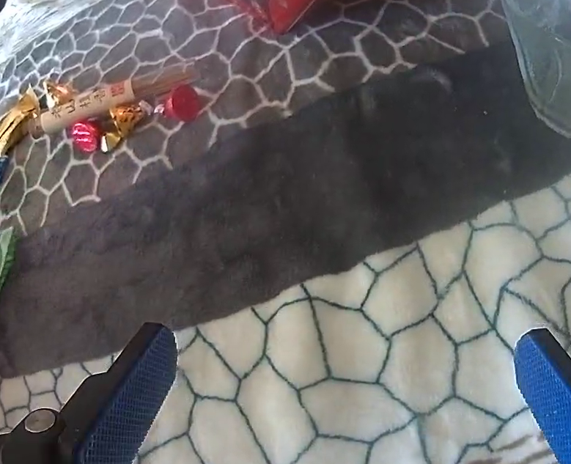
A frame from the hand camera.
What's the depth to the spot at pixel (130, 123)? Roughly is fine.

about 27 centimeters

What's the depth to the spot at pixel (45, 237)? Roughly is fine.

about 26 centimeters

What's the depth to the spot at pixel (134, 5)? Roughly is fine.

about 34 centimeters

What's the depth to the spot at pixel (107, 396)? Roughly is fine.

about 8 centimeters

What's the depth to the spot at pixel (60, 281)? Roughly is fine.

about 24 centimeters

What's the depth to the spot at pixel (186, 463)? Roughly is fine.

about 18 centimeters

